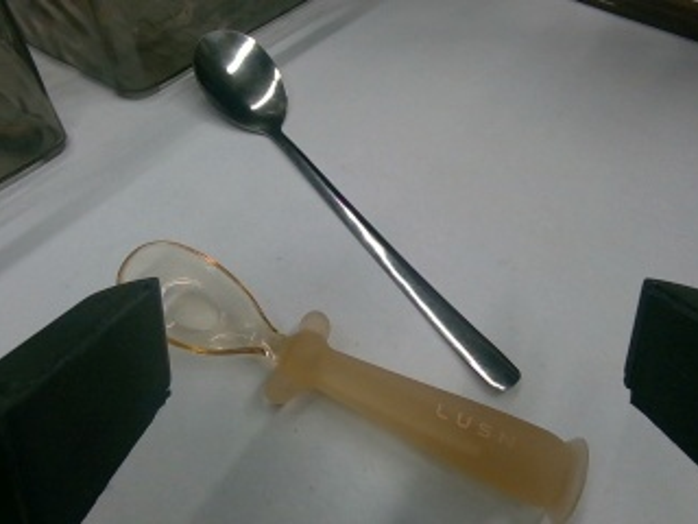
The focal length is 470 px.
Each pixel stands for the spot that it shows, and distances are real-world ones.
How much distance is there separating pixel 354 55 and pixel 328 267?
0.449ft

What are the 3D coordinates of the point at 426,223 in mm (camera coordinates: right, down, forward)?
(29, -14, 174)

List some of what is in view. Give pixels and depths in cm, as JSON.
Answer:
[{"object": "metal spoon", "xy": [360, 219], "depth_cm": 17.1}, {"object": "translucent orange spoon", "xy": [404, 411], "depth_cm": 11.6}]

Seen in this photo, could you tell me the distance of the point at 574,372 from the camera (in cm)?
14.2

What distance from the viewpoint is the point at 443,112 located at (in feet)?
0.716

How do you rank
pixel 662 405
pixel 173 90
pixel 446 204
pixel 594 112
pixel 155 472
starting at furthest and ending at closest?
pixel 594 112, pixel 173 90, pixel 446 204, pixel 155 472, pixel 662 405

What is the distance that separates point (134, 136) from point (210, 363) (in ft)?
0.350

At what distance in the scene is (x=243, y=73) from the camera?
7.64 inches

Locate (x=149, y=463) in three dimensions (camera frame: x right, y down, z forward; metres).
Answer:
(-0.049, 0.050, 0.116)

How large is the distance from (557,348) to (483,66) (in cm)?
16.4

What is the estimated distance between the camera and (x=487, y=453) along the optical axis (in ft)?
0.360

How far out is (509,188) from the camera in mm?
190

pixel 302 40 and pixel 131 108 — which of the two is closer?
pixel 131 108

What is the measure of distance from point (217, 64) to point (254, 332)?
117 mm

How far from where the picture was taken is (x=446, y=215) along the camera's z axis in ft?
0.583

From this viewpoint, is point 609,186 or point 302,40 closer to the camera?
point 609,186

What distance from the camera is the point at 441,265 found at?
163 mm

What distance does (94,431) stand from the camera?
0.221 ft
